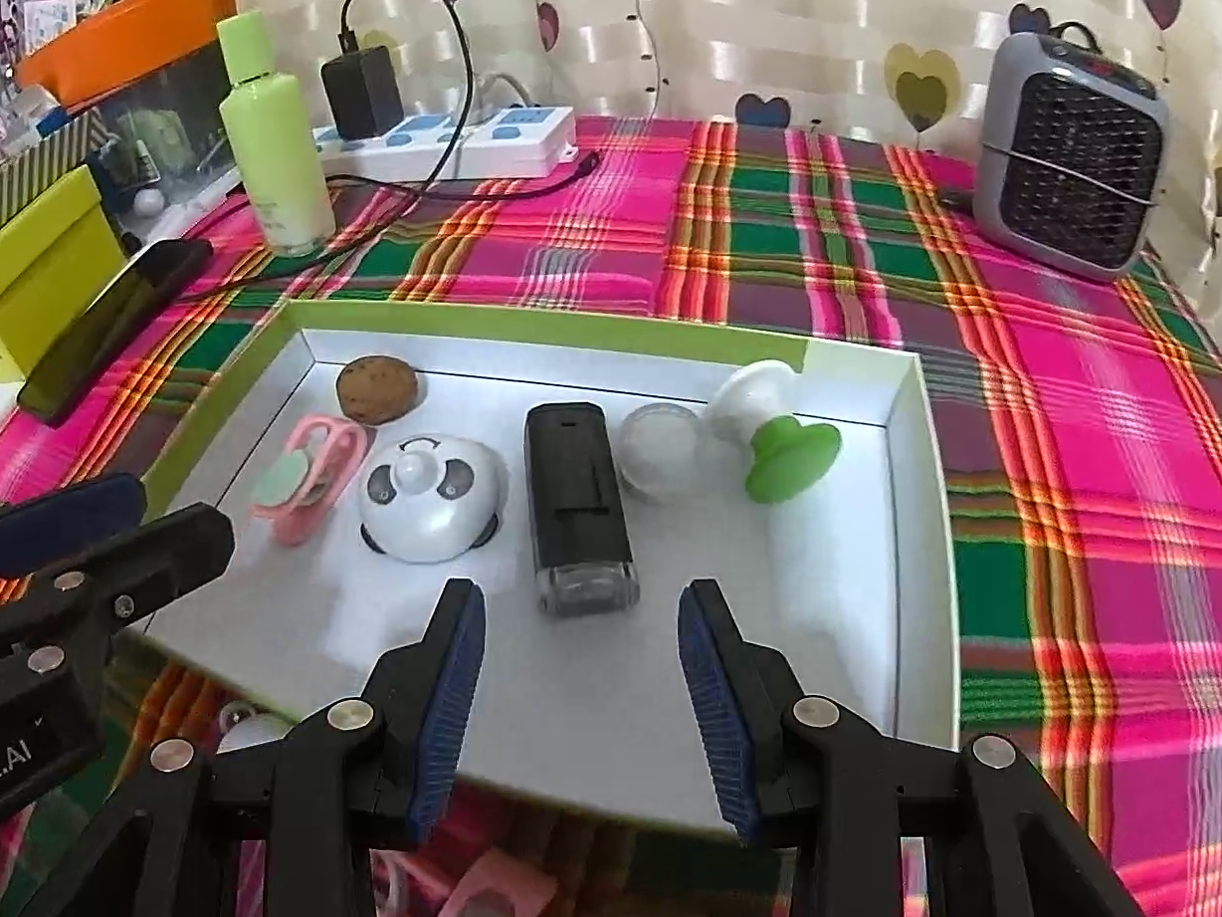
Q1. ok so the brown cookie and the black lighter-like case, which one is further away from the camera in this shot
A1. The brown cookie

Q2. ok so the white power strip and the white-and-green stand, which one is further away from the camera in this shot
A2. The white power strip

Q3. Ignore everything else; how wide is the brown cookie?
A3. 3.1 cm

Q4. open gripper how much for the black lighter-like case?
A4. 2.6 cm

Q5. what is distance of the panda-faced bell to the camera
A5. 17.6 cm

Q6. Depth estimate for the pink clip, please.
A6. 18.4 cm

